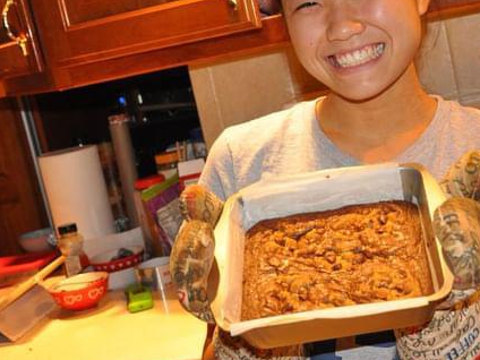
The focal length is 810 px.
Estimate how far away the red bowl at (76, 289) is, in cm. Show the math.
Endpoints: (46, 289), (108, 279)
Physical size ≈ 12.5 cm
Size in the image = √((108 − 46)² + (289 − 279)²) = 63 px
Depth = focal length × physical size / size in the image = 810 × 12.5 / 63 = 160.7 cm
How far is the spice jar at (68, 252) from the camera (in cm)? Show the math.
Endpoints: (65, 224), (77, 274)
Physical size ≈ 11.5 cm
Size in the image = √((77 − 65)² + (274 − 224)²) = 51 px
Depth = focal length × physical size / size in the image = 810 × 11.5 / 51 = 182.6 cm
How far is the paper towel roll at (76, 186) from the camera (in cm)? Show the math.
Endpoints: (67, 148), (88, 240)
Physical size ≈ 22.5 cm
Size in the image = √((88 − 67)² + (240 − 148)²) = 94 px
Depth = focal length × physical size / size in the image = 810 × 22.5 / 94 = 193.9 cm
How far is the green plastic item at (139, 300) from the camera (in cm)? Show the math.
Endpoints: (138, 285), (138, 312)
Physical size ≈ 5.4 cm
Size in the image = 312 − 285 = 27 px
Depth = focal length × physical size / size in the image = 810 × 5.4 / 27 = 162.0 cm
